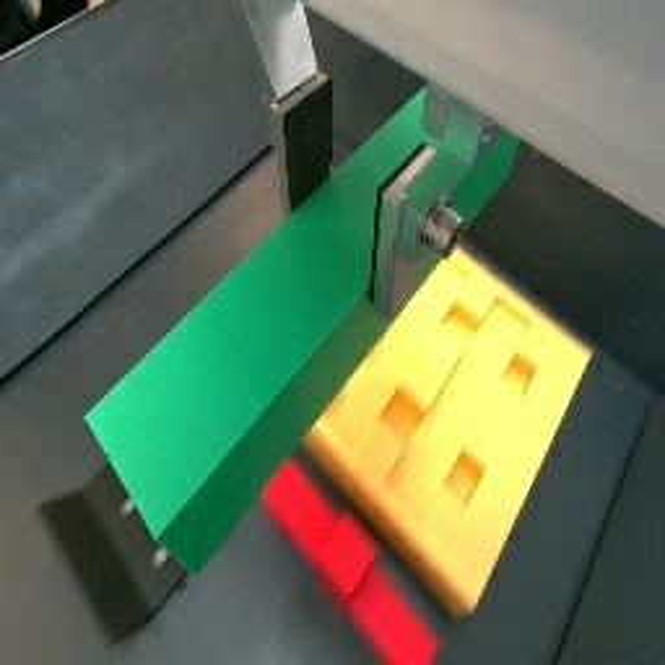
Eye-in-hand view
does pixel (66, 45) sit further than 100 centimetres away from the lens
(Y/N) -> N.
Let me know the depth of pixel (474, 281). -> Pixel (474, 281) sits about 43.9 centimetres away.
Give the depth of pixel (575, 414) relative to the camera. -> 43.3 centimetres or so.
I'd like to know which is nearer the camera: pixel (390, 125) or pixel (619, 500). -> Pixel (390, 125) is closer to the camera.
